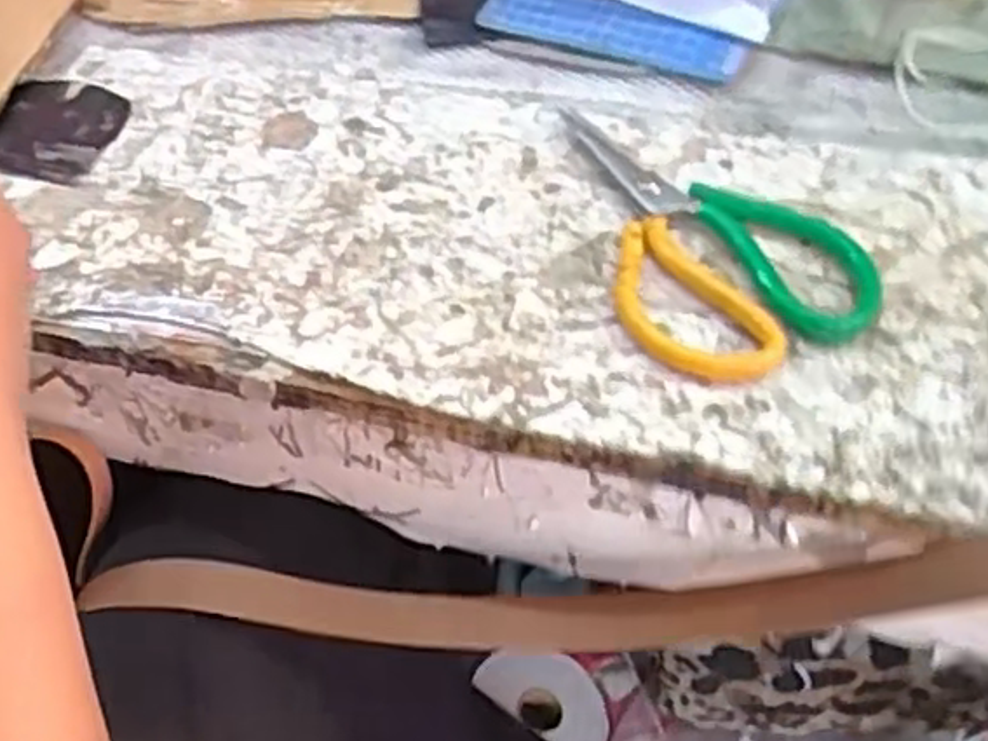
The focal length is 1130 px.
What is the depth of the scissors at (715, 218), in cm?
50.8
